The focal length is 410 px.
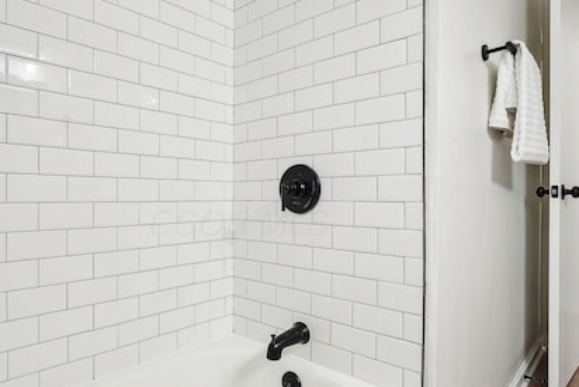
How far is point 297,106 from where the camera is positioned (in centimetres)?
163

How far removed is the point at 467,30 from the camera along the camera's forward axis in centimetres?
156

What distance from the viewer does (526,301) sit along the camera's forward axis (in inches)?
98.5

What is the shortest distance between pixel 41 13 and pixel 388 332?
1.49 metres

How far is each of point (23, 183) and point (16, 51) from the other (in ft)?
1.26

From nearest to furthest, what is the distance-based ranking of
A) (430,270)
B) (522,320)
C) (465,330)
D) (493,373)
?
(430,270)
(465,330)
(493,373)
(522,320)

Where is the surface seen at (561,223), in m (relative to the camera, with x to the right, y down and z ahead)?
(1.31, 0.15, 2.18)

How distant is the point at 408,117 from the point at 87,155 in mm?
1039

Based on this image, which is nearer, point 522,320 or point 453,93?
point 453,93

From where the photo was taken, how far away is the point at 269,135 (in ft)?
5.64

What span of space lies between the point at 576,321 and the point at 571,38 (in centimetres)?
154

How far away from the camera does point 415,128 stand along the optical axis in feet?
4.41

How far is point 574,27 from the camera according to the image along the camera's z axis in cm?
248

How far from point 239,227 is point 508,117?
1.20 meters

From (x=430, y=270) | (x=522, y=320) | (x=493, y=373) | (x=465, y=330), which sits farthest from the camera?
(x=522, y=320)

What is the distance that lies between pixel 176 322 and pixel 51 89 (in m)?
0.96

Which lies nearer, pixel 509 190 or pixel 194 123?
pixel 194 123

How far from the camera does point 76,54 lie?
1289mm

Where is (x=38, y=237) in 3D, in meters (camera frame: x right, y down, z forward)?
(-0.77, 0.13, 1.17)

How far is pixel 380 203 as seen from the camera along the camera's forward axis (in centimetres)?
141

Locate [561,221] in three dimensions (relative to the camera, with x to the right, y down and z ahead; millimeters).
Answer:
(1305, 147, 2182)

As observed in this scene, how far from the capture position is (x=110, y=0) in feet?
4.58

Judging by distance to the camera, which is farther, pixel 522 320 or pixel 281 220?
pixel 522 320
